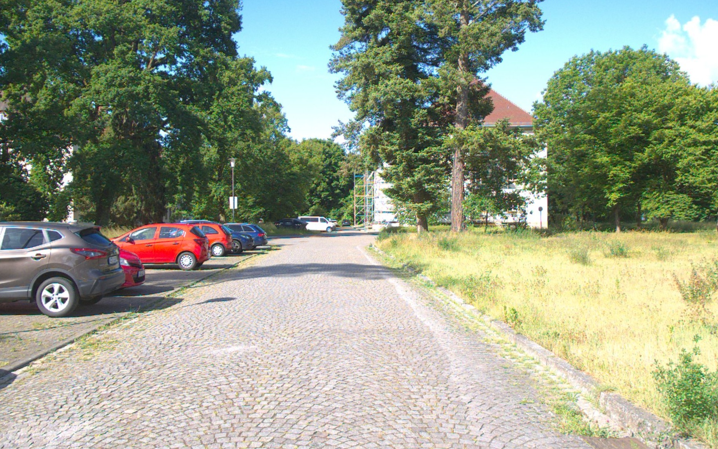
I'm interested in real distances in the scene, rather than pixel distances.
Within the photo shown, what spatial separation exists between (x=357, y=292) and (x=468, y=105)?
33827 mm

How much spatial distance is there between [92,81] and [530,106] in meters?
44.3

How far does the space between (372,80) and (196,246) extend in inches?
960

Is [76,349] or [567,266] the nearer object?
[76,349]

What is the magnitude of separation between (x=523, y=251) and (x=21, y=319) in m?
20.1

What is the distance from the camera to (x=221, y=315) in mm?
11025

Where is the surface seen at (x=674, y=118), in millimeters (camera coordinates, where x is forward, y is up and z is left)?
(45289, 6929, -21620)

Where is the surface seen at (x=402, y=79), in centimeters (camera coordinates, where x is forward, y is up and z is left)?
(4337, 907, -284)

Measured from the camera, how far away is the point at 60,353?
8.55 metres

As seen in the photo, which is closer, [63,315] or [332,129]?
[63,315]

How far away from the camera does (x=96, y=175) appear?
48.2 meters

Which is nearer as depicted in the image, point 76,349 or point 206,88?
point 76,349

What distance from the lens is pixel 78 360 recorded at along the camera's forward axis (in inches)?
316

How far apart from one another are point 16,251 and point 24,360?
4067 mm

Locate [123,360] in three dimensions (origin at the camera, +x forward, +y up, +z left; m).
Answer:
(7.74, -1.53, 2.76)

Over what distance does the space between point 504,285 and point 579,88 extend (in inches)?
2178

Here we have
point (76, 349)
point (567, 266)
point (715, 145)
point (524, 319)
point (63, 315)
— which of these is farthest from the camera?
point (715, 145)

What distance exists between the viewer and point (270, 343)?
8.47m

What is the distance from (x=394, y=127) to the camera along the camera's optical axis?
4535 cm

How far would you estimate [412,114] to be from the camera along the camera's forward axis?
4351 cm

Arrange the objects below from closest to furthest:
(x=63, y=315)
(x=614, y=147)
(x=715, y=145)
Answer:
(x=63, y=315) < (x=715, y=145) < (x=614, y=147)

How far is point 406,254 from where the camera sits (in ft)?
85.2

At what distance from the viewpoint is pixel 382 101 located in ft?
136
